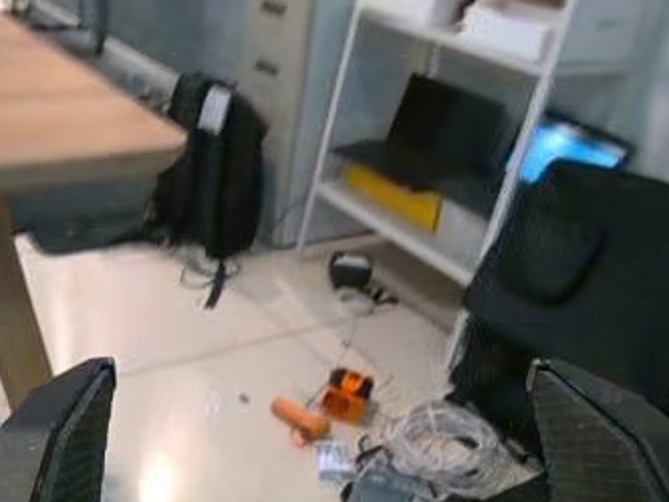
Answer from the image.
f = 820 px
**Tell me the distance from the viewpoint to pixel x=553, y=7. Use m. Tell me briefly.**
That's 1.52 m.

**What distance separates pixel x=379, y=462 from the camera (m)? Tell me briefly.**
About 1.33 m.

**From this vantage point, how far off is pixel x=29, y=351 (m)? Tell me briefly.**
Looks like 0.66 m.

**What is the depth value of pixel x=17, y=390 (m)? Tell me briefly.**
I'd estimate 0.65 m.

**Of the two, pixel x=627, y=462 and pixel x=426, y=418, which is closest to the camera? Tell me briefly.**
I'd say pixel x=627, y=462.

**What depth does the camera see pixel x=498, y=484 at (m)? Tell me briefly.**
It's 1.34 m away.

